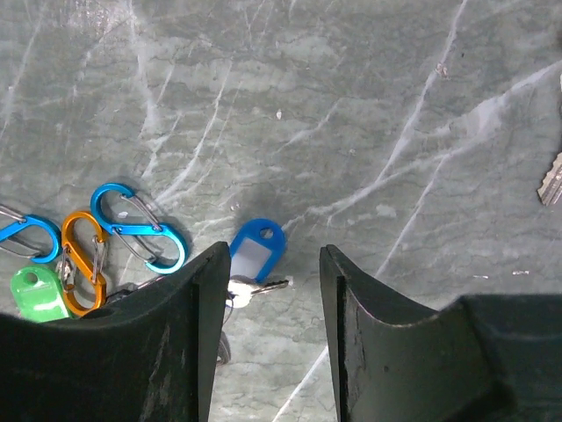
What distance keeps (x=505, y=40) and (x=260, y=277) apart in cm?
14.1

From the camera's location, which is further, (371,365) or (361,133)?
(361,133)

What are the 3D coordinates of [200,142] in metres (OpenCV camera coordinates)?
(-0.038, -0.029, 0.152)

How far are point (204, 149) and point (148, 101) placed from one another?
0.031 meters

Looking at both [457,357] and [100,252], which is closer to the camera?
[457,357]

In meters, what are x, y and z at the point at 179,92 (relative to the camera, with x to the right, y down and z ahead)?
(-0.046, -0.050, 0.148)

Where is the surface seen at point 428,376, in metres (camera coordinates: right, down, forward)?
(0.019, 0.023, 0.047)

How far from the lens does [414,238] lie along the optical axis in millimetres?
154

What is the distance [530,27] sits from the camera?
13.2cm

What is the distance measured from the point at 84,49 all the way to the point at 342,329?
0.153 meters

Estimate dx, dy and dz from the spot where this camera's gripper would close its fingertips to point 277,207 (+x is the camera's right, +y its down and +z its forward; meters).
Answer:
(-0.002, -0.018, 0.006)

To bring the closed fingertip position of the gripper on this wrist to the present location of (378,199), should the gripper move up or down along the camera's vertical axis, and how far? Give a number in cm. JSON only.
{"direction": "up", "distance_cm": 2.1}

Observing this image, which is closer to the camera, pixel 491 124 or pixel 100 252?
pixel 491 124

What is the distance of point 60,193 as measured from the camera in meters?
0.162

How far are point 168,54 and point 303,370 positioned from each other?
160 mm

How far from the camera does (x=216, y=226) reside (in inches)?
6.29

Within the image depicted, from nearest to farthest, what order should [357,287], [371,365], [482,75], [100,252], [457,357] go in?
[457,357]
[371,365]
[357,287]
[482,75]
[100,252]

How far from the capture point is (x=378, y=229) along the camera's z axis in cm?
15.4

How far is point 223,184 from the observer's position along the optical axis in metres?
0.155

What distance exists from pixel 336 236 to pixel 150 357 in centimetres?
10.4

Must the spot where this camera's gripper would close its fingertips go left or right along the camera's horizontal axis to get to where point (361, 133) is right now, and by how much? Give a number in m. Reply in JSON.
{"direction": "right", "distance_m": 0.034}

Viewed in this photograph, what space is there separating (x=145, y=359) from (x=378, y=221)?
0.114 metres

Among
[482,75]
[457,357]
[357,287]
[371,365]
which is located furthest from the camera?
[482,75]

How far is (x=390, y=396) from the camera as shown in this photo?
6.1 centimetres

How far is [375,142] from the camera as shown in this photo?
0.479 feet

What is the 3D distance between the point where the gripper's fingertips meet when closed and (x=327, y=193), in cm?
3.1

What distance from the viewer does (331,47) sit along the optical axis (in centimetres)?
13.9
